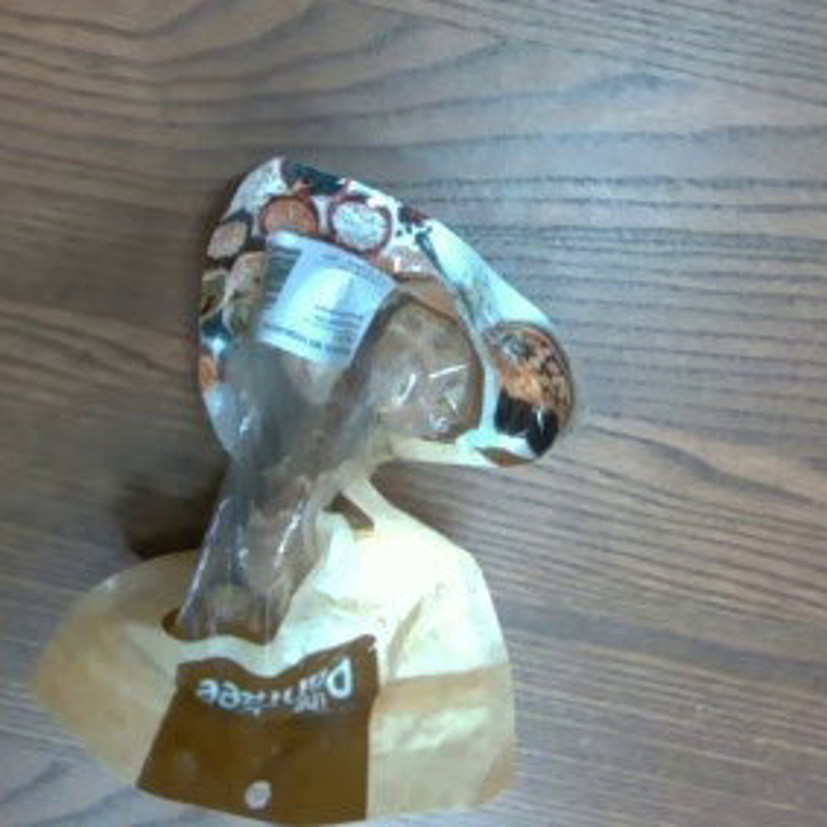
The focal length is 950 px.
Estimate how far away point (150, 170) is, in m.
0.326
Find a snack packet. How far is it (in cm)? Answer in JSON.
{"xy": [270, 670], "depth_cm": 28.9}
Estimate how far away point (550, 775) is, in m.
0.346
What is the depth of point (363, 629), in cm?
29.8
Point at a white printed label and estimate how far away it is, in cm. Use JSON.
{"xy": [322, 296], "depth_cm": 29.0}
